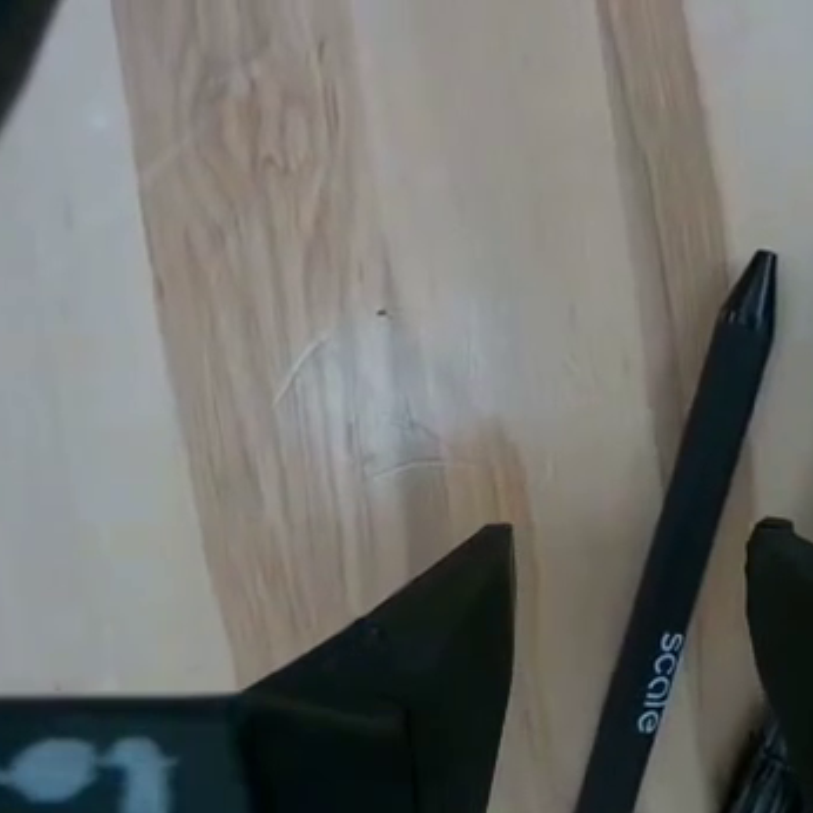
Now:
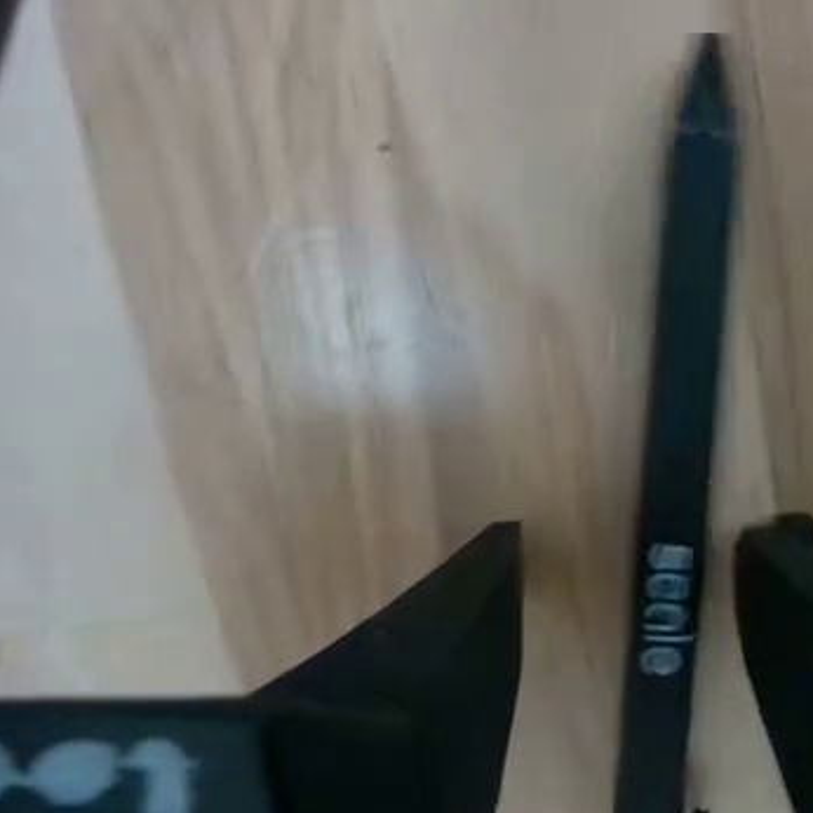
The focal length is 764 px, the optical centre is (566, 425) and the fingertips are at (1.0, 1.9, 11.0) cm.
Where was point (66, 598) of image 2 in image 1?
[111, 650]
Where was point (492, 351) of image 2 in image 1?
[458, 471]
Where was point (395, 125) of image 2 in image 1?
[391, 298]
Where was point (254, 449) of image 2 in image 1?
[271, 538]
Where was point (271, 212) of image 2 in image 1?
[293, 358]
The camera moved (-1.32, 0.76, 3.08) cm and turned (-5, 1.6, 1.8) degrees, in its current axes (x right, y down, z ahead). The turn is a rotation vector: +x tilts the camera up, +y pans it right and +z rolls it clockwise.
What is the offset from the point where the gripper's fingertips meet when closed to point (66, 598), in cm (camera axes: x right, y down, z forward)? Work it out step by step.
Same point in image 1: (111, 650)
Lens distortion: small
With the camera's turn undone = (111, 650) rotated by (5, -1.6, -1.8) degrees = (99, 597)
Shift in x = 99 - 66 = 33 px
Pixels from centre = 99 - 566 = -467 px
Depth = (focal length * move right - pixels from centre * move ahead) / shift = (764 * (-1.32) - (-467) * 3.08) / 33 = (-1008.48 - (-1438.36)) / 33 = 429.88 / 33 = 13.0 cm
Right of the camera = (x - centre x) * depth / focal length = (66 - 566) * 13.0 / 764 = -8.5 cm
Down from the camera = (y - centre y) * depth / focal length = (598 - 425) * 13.0 / 764 = 2.9 cm
From the fingertips = (right, down, depth) - fingertips = (-8.5, 2.9, 13.0) - (1.0, 1.9, 11.0) = (-9.5, 1.0, 2.0) cm
Would closing now pinch that exact spot? no
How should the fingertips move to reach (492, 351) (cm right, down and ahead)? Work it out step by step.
Same point in image 1: (458, 471)
Lens distortion: small
With the camera's turn undone = (458, 471) rotated by (5, -1.6, -1.8) degrees = (437, 408)
Shift in y = 408 - 351 = 57 px
Pixels from centre = 408 - 425 = -17 px
Depth = (focal length * move down - pixels from centre * move ahead) / shift = (764 * 0.76 - (-17) * 3.08) / 57 = (580.64 - (-52.36)) / 57 = 633 / 57 = 11.1 cm
Right of the camera = (x - centre x) * depth / focal length = (492 - 566) * 11.1 / 764 = -1.1 cm
Down from the camera = (y - centre y) * depth / focal length = (351 - 425) * 11.1 / 764 = -1.1 cm
From the fingertips = (right, down, depth) - fingertips = (-1.1, -1.1, 11.1) - (1.0, 1.9, 11.0) = (-2.1, -3.0, 0.1) cm
Would closing now pinch that exact spot? no
